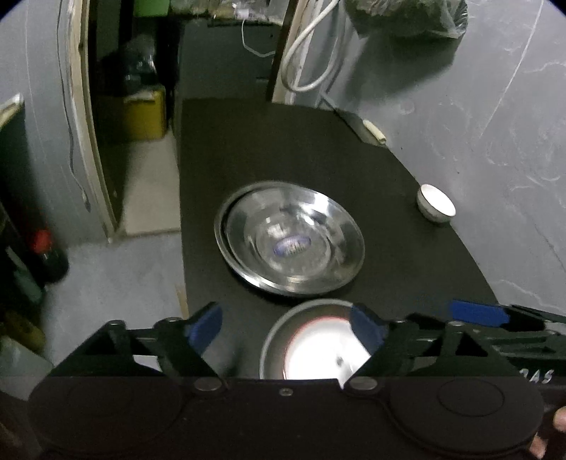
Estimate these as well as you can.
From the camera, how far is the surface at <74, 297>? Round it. Measured from the camera, the surface at <74, 297> is 83 centimeters away.
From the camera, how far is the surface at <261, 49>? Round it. Measured from the camera, the surface at <261, 49> is 95 centimeters away.
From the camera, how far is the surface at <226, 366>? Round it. Measured from the camera, the surface at <226, 366> is 21 centimeters away.
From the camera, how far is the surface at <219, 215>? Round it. Measured from the camera, the surface at <219, 215> is 28 centimeters away.
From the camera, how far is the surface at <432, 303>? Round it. Measured from the camera, the surface at <432, 303> is 31 centimeters away.
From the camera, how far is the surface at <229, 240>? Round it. Measured from the camera, the surface at <229, 240> is 26 centimeters away.
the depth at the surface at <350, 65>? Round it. The distance from the camera to the surface at <350, 65> is 66 centimeters.
